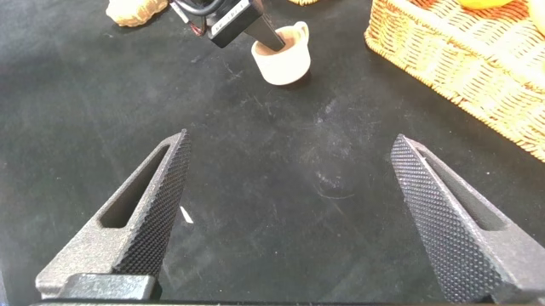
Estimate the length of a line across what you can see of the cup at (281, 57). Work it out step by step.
True size ≈ 5.5 cm
Endpoints: (259, 68), (308, 44)
Size in pixels = √((308 - 259)² + (68 - 44)²) = 55 px
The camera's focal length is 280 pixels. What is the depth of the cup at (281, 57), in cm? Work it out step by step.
Depth = focal length × true size / size in pixels = 280 × 5.5 / 55 = 28.0 cm
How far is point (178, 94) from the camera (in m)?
0.338
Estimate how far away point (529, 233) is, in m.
0.209
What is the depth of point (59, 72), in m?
0.400
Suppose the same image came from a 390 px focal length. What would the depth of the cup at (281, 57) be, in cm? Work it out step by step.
Depth = focal length × true size / size in pixels = 390 × 5.5 / 55 = 39.0 cm
